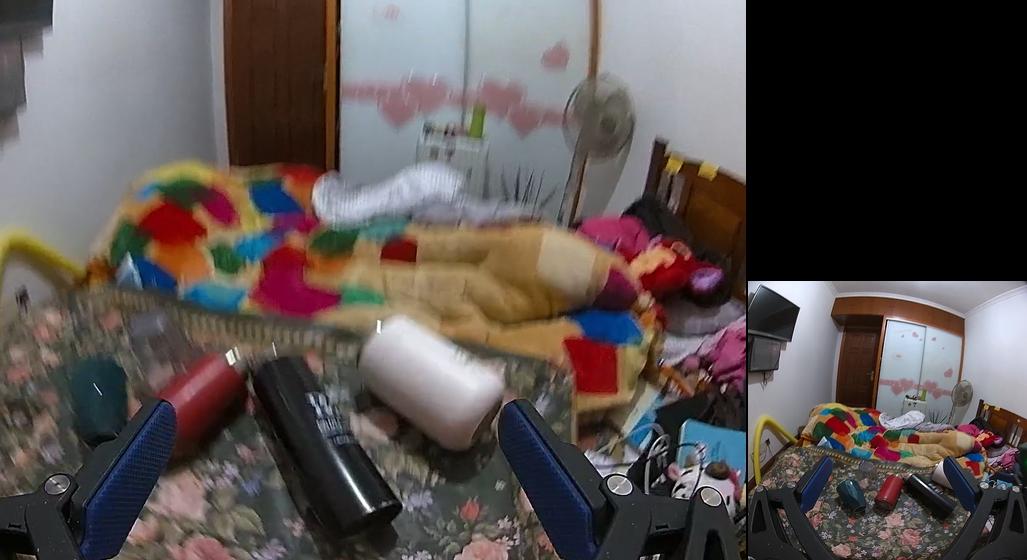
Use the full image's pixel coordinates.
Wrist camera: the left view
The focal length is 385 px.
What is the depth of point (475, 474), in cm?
31.7
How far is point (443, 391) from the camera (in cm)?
31.6
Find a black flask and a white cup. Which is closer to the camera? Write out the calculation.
Black flask: pixel (328, 445), depth ≈ 28.9 cm
White cup: pixel (430, 382), depth ≈ 32.5 cm
Depths: 28.9 < 32.5
Answer: black flask
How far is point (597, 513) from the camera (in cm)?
6.0
